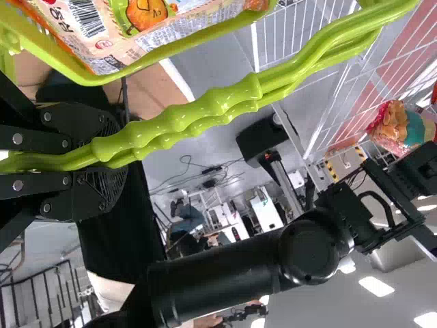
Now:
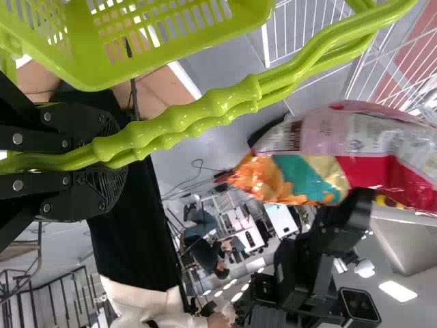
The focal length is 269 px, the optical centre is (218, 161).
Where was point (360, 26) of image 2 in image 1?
moved
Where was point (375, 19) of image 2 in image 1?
moved
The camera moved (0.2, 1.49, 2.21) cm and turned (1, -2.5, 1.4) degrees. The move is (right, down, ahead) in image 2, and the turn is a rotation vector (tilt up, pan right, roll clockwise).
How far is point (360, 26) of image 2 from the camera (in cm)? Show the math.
Same point in image 1: it moved, so can't triangulate
Estimated depth ≈ 14.1 cm
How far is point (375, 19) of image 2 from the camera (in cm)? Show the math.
Same point in image 1: it moved, so can't triangulate
Estimated depth ≈ 14.2 cm
